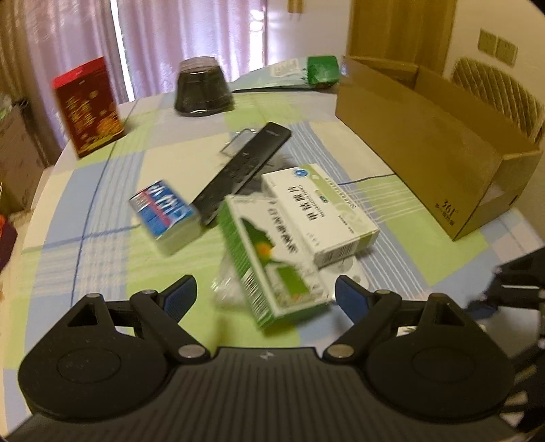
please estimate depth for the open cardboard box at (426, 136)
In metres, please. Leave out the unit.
0.259

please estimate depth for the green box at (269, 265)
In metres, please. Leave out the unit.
0.184

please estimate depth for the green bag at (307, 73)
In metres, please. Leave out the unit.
0.527

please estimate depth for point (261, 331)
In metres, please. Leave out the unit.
0.195

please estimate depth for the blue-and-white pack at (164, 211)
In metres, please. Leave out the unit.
0.247

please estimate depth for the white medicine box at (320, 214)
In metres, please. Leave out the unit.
0.232

